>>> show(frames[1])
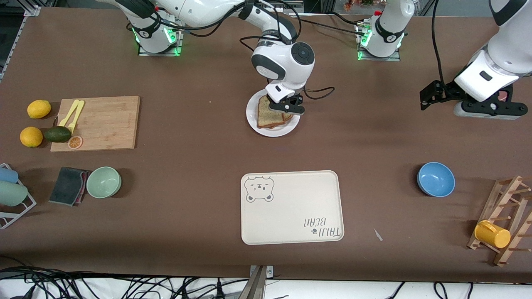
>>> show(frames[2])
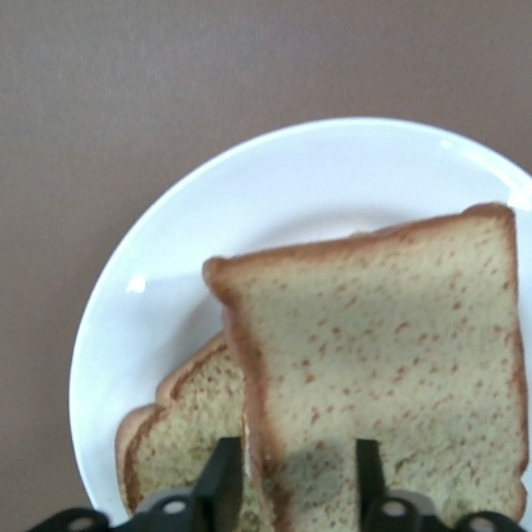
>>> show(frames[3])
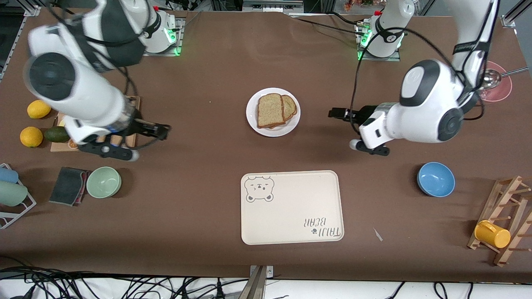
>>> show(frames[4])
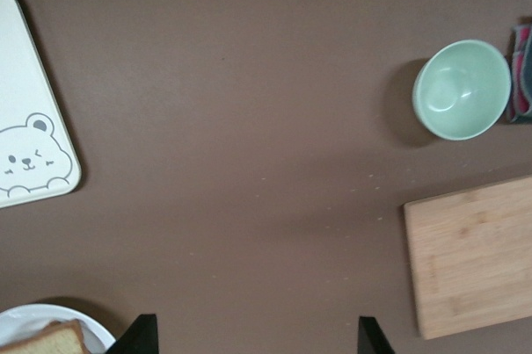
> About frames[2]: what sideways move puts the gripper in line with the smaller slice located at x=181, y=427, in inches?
Left by 1.9 in.
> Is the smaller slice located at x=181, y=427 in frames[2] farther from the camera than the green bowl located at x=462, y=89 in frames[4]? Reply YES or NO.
NO.
